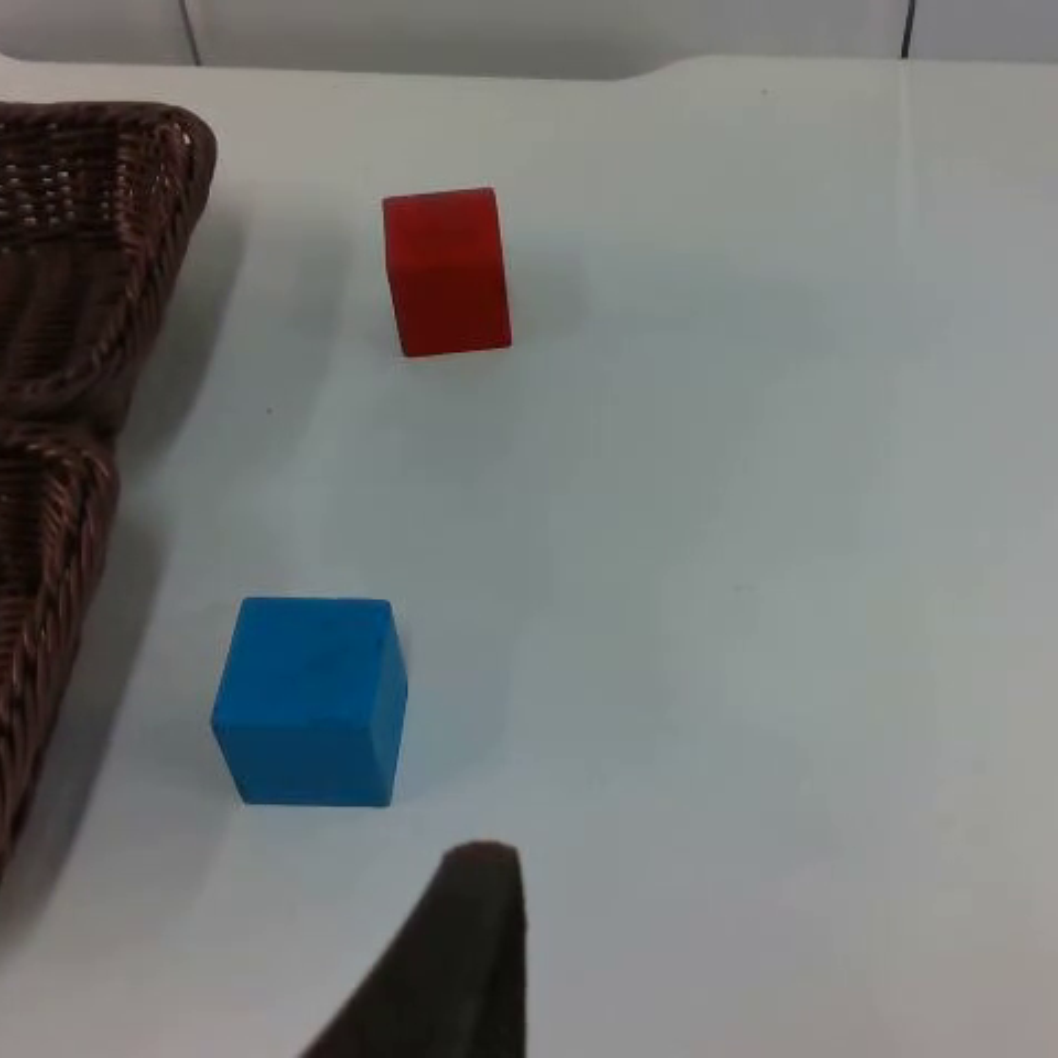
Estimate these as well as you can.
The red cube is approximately 47 mm in width.
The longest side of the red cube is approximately 67 mm.
